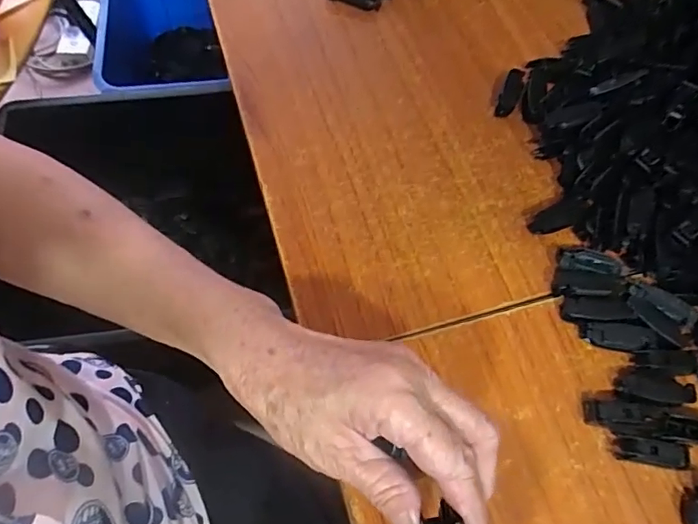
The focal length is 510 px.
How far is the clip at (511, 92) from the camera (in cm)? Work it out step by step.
Edge pixels: (519, 69), (500, 117)
Actual span: about 4.7 cm
Span in pixels = sqrt((519 - 500)^2 + (117 - 69)^2) = 52 px
Distance from the camera = focal length * actual span / span in pixels = 510 * 4.7 / 52 = 46.1 cm
